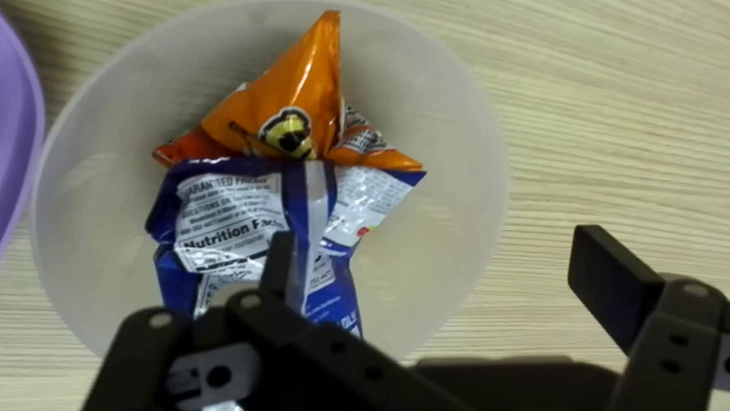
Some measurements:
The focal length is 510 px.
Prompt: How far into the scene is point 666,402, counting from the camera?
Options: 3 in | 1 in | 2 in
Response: 3 in

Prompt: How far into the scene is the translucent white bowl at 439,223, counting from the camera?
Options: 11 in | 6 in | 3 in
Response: 11 in

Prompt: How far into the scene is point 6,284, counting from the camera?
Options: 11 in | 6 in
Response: 11 in

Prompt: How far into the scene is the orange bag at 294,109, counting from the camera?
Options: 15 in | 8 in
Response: 8 in

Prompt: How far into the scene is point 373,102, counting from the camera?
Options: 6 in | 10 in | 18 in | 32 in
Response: 10 in

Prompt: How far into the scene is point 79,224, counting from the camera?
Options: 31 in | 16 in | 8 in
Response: 8 in

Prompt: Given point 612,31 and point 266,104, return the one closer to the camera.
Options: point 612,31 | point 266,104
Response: point 266,104

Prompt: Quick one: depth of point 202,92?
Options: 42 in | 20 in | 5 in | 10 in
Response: 10 in

